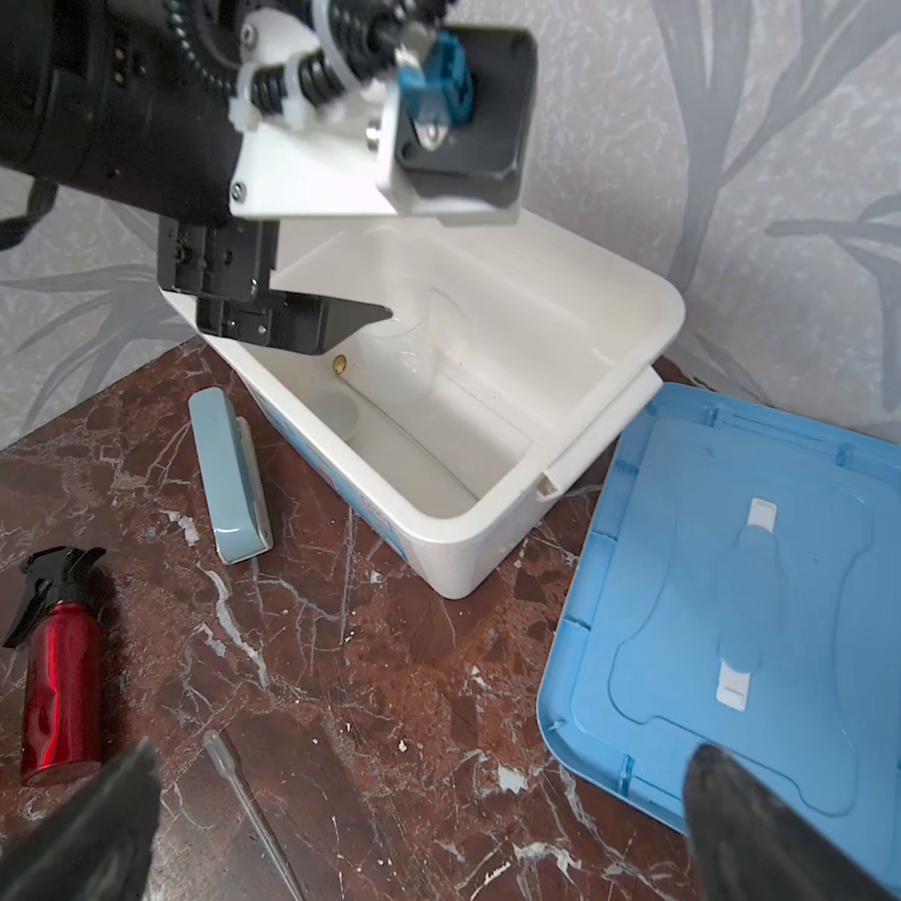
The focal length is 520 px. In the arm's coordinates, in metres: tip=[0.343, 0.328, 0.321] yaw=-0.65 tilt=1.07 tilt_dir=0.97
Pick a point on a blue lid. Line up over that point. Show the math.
Blue lid: pixel (777, 642)
Where the gripper would land: (457, 826)
Gap right in the image ≈ 0.239 m
Gap up in the image ≈ 0.102 m
Image right, in the arm's axes = (cos(yaw), sin(yaw)) = (cos(-0.65), sin(-0.65)) = (0.796, -0.605)
Image up, in the arm's axes = (-sin(yaw), cos(yaw)) = (0.605, 0.796)
Move = gap right × image right + gap up × image up = 0.239 × (0.796, -0.605) + 0.102 × (0.605, 0.796) = (0.252, -0.063) m
Target = tip + move = (0.343, 0.328) + (0.252, -0.063) = (0.595, 0.265) m
Distance to move = √(0.252² + (-0.063)²) = 0.260 m
Lined up already (within 0.02 m)? 0.260 ≥ 0.02, so no
